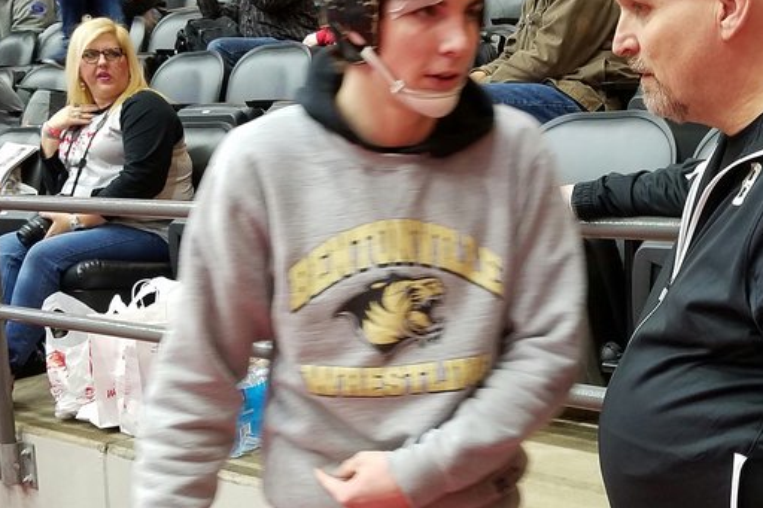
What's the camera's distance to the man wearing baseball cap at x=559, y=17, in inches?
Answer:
approximately 180.1 inches
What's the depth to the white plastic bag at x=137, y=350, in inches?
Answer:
approximately 153.0 inches
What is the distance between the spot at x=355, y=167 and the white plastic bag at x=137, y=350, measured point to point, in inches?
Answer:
approximately 58.9 inches
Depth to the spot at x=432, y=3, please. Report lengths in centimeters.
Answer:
approximately 249.7 centimeters
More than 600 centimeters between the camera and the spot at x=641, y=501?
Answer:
nope
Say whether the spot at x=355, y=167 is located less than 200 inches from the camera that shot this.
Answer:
yep
